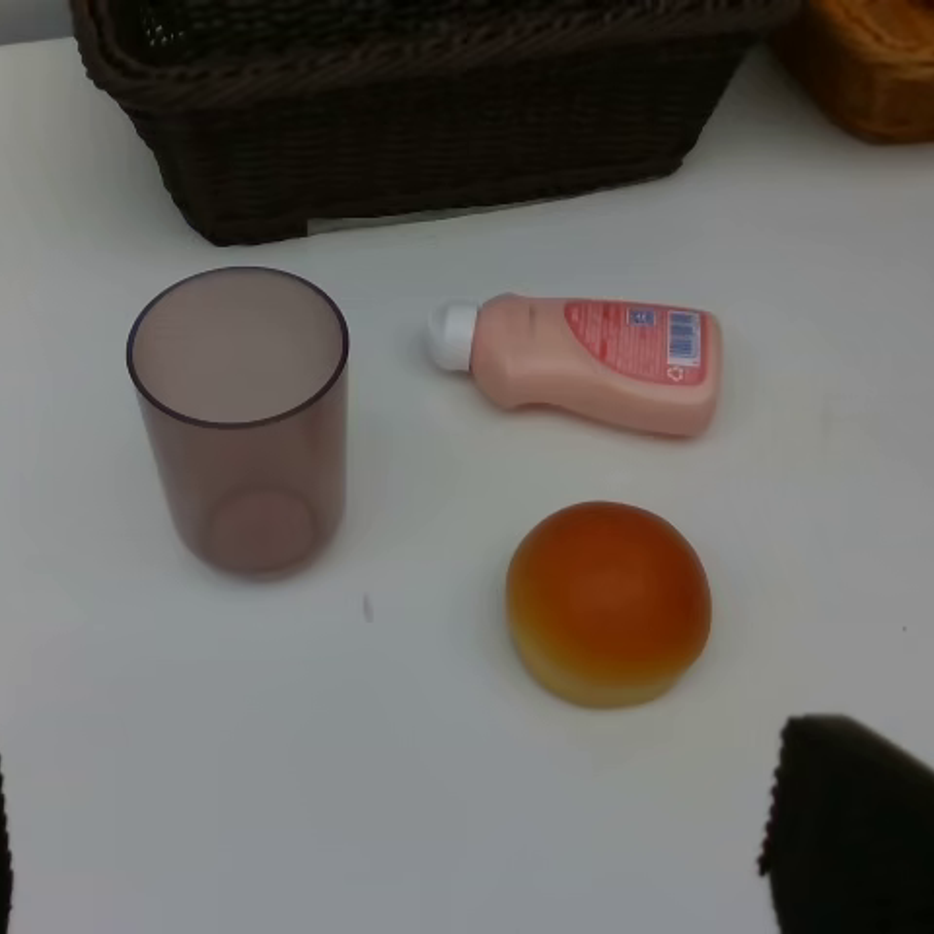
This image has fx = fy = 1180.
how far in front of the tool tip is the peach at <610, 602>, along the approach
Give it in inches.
8.9 in
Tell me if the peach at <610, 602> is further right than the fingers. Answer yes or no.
yes
